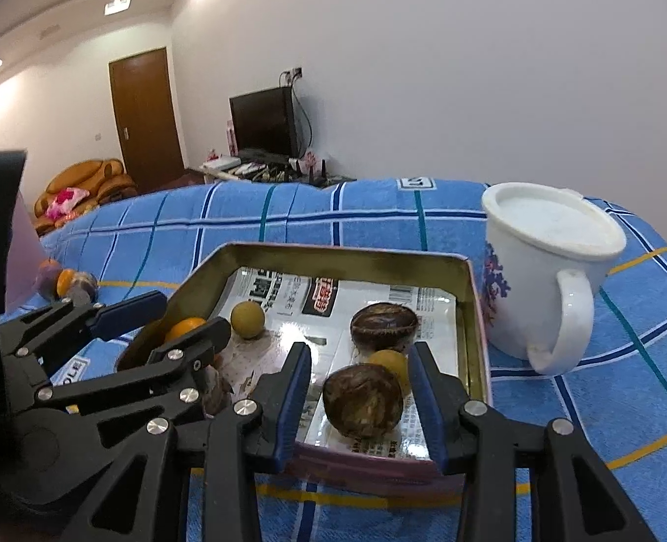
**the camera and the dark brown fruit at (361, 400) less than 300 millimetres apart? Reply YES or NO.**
YES

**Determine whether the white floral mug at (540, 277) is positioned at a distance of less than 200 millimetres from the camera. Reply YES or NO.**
YES

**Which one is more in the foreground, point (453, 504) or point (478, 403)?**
point (478, 403)

